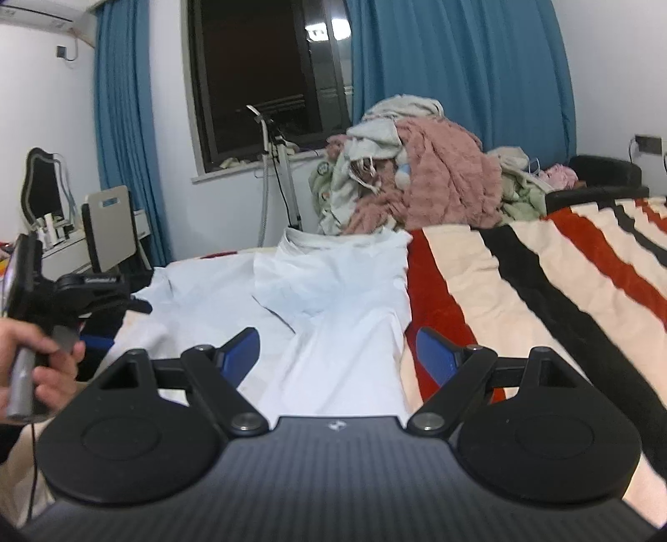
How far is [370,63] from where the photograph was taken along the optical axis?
142.6 cm

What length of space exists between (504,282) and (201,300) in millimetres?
518

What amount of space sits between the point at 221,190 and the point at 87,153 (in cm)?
104.7

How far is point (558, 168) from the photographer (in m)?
1.254

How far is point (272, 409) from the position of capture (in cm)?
26.9

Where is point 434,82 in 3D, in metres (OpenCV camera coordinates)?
(0.534, -0.973, 1.455)

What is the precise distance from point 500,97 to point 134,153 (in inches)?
89.39

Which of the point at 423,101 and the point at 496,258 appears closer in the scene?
the point at 496,258

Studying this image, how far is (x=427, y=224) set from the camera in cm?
106.4

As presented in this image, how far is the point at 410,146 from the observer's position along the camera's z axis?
3.643 ft

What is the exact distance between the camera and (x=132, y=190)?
1660 mm

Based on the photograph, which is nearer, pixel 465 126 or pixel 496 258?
pixel 496 258

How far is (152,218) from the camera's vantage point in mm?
1738

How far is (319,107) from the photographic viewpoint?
1730 mm

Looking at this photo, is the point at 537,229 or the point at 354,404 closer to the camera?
the point at 354,404

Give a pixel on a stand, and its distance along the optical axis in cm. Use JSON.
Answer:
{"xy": [289, 182], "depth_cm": 145.5}

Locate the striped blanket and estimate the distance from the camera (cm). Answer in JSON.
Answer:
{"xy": [542, 284], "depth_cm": 43.3}

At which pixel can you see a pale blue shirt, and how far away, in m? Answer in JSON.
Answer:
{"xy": [334, 292], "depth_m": 0.473}

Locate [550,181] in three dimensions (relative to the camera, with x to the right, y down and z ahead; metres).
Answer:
(1.054, -0.381, 1.234)

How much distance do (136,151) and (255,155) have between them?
80.6 cm
